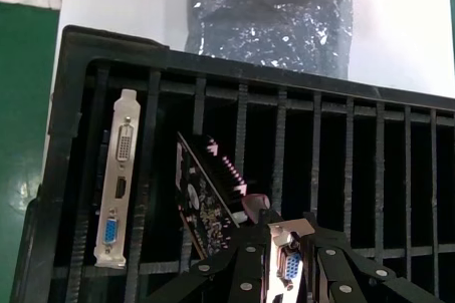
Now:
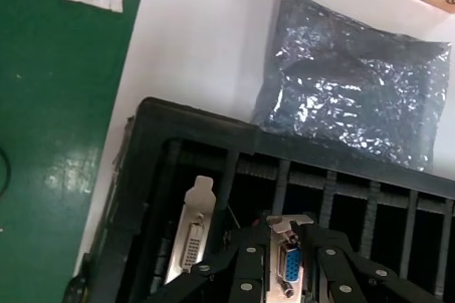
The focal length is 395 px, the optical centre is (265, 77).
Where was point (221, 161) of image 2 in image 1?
[145, 83]
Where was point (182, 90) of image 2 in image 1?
hidden
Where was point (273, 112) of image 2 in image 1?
hidden
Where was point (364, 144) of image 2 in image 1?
hidden
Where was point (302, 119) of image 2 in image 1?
hidden
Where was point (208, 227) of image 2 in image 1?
[136, 128]
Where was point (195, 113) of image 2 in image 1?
[112, 38]
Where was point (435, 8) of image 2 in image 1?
out of view
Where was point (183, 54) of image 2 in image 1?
[111, 15]
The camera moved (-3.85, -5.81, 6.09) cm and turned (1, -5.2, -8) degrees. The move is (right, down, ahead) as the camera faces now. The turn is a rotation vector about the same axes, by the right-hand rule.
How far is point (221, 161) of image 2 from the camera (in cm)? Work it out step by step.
In image 1: (145, 83)
Lens distortion: small
With the camera's turn undone = (145, 83) rotated by (-1, 5.2, 8) degrees = (183, 76)
Shift in y = 76 - 161 = -85 px
Pixels from centre = 76 - 77 = -1 px
Depth = (focal length · move down - pixels from centre · move ahead) / shift = (395 · (-5.81) - (-1) · 6.09) / (-85) = (-2294.95 - (-6.09)) / (-85) = -2288.86 / (-85) = 26.9 cm
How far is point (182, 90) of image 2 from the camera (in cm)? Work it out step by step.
In image 1: hidden, so can't triangulate
Depth by eye ≈ 38.3 cm
